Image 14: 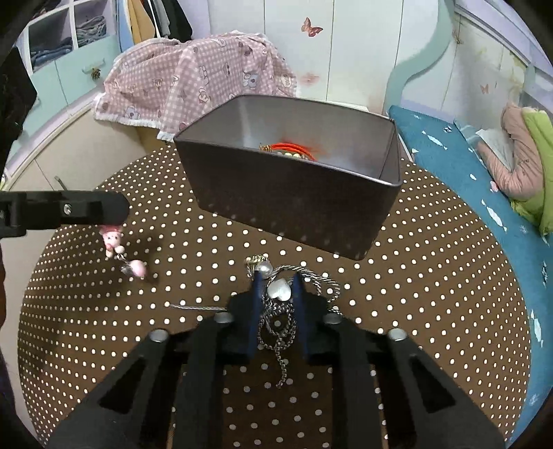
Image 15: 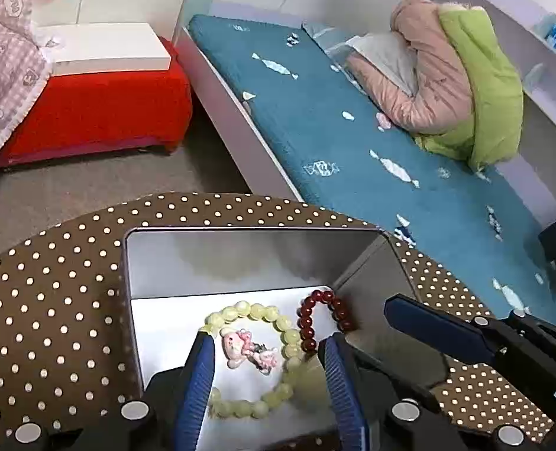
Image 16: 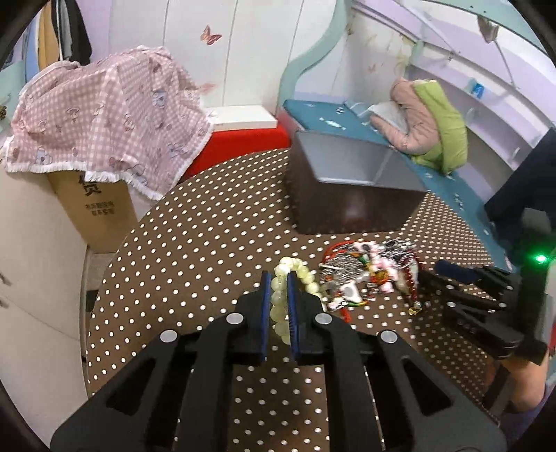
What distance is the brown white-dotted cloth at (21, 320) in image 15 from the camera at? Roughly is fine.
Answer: 15 centimeters or so.
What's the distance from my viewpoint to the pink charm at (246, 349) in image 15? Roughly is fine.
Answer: Somewhere near 19 centimeters.
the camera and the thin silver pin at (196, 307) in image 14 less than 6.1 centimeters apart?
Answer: no
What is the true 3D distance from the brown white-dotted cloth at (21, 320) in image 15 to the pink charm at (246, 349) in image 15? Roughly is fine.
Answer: They're about 13 centimeters apart.
